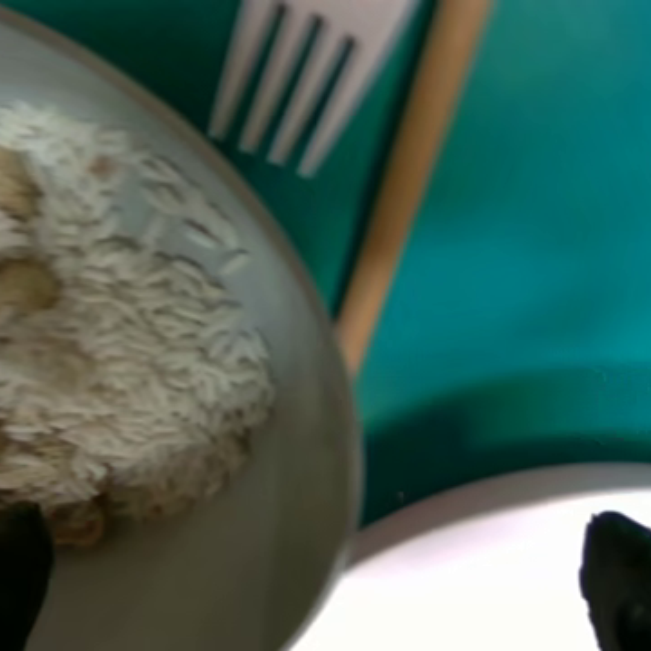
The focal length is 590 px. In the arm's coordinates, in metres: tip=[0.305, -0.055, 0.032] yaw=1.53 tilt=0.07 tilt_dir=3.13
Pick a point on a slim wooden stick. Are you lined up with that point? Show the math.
Slim wooden stick: at (407, 187)
Where the gripper would land: (312, 509)
Offset right in the picture ≈ 0.016 m
Offset up in the picture ≈ 0.051 m
Picture right, in the arm's axes = (cos(yaw), sin(yaw)) = (cos(1.53), sin(1.53)) = (0.041, 0.999)
Picture up, in the arm's axes = (-sin(yaw), cos(yaw)) = (-0.999, 0.041)
Move = offset right × picture right + offset up × picture up = 0.016 × (0.041, 0.999) + 0.051 × (-0.999, 0.041) = (-0.050, 0.018) m
Target = tip + move = (0.305, -0.055) + (-0.050, 0.018) = (0.255, -0.037) m
Length of the move = √((-0.050)² + 0.018²) = 0.053 m
Lined up (within 0.02 m)? 0.053 ≥ 0.02, so no
